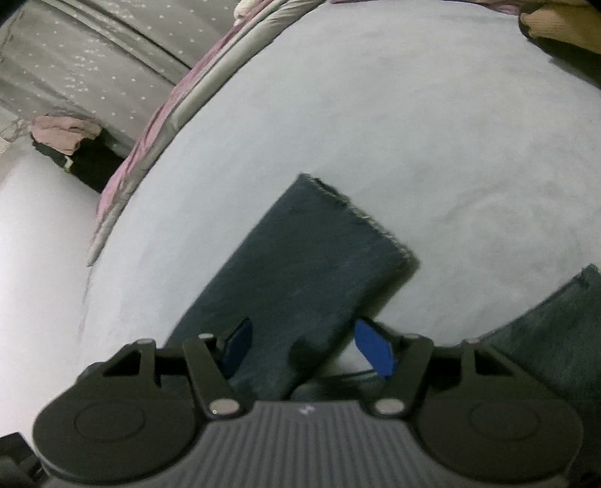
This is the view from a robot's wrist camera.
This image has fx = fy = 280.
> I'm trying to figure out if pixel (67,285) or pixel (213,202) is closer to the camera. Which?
Looks like pixel (213,202).
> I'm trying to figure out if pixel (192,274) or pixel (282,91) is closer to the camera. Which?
Looks like pixel (192,274).
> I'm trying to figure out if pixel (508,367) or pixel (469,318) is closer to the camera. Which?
Looks like pixel (508,367).
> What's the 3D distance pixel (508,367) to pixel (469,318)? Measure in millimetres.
Roughly 68 millimeters.
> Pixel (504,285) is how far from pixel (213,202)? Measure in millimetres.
Straight line: 366 millimeters.
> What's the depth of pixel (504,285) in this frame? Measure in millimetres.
Maybe 119 millimeters.
